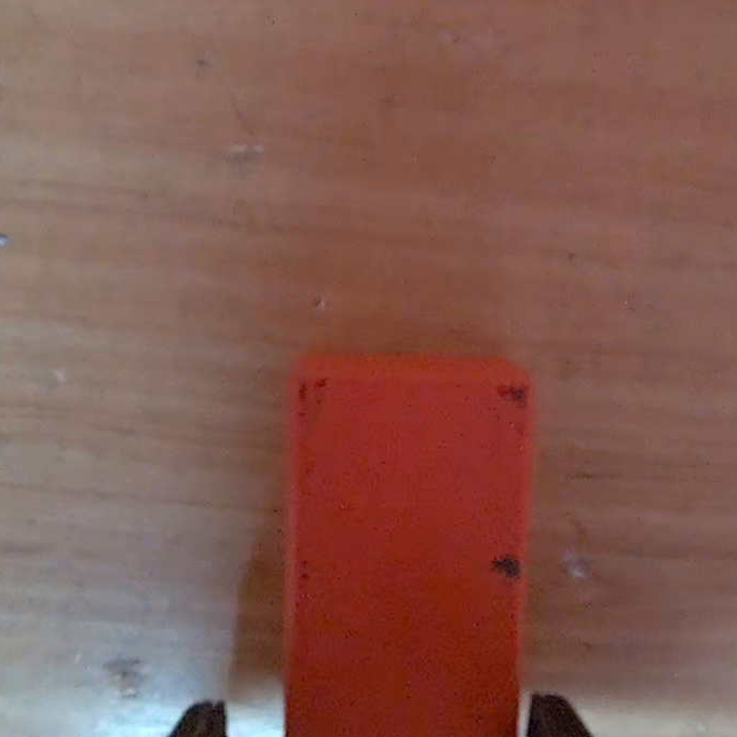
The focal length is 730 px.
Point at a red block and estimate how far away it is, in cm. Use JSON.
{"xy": [406, 432], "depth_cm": 8.7}
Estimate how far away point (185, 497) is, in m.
0.104
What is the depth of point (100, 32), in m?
0.097
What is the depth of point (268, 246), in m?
0.100
